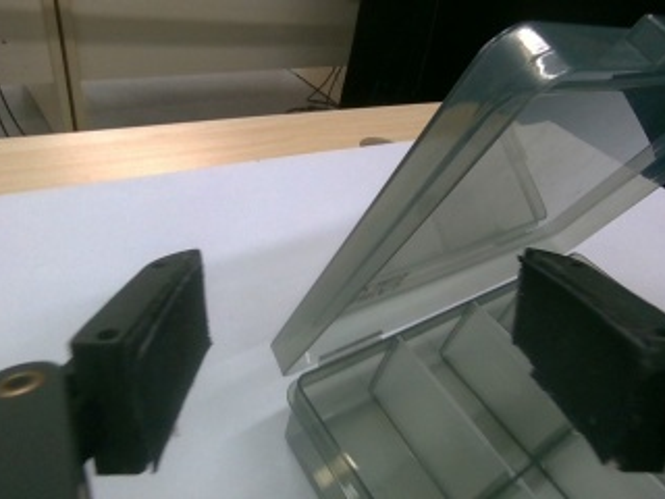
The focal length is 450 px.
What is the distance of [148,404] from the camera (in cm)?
7.0

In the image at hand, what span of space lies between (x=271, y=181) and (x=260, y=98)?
1.636m

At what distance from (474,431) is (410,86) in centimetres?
134.8

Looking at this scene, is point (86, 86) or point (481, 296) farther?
point (86, 86)

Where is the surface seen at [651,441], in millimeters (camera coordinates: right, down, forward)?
(46, 28, 66)

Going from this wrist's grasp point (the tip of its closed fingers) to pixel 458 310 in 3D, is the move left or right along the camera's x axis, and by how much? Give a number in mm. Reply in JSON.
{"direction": "right", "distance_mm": 51}

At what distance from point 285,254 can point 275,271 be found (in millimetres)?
16

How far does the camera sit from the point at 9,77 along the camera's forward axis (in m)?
1.126

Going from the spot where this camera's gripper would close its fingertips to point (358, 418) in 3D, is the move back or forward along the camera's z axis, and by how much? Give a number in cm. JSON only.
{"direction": "forward", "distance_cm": 8.3}

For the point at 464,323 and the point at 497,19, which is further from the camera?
the point at 497,19

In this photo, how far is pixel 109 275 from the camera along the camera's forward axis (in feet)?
0.736

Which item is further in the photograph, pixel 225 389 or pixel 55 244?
pixel 55 244

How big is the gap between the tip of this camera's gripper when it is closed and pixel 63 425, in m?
0.072

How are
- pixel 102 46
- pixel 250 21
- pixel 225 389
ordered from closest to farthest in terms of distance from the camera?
pixel 225 389, pixel 102 46, pixel 250 21

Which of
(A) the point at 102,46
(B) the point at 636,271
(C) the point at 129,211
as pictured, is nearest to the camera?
(C) the point at 129,211

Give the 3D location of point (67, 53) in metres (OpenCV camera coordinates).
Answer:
(-0.713, -0.528, 1.181)

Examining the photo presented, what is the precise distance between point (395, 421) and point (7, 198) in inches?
9.43

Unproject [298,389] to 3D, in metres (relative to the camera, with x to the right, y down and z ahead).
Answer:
(-0.012, 0.048, 0.155)

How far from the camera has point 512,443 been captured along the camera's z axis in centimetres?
20.8

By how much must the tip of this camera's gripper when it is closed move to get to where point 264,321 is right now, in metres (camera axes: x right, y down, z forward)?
(-0.040, 0.029, 0.113)

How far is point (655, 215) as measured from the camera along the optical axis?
16.71 inches

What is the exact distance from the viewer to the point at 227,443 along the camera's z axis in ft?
0.582

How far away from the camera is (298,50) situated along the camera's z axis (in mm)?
1638

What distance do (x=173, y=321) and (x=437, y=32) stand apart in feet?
4.606

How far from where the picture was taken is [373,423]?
0.649 feet

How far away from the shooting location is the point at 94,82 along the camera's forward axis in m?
1.485

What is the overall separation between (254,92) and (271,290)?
1766mm
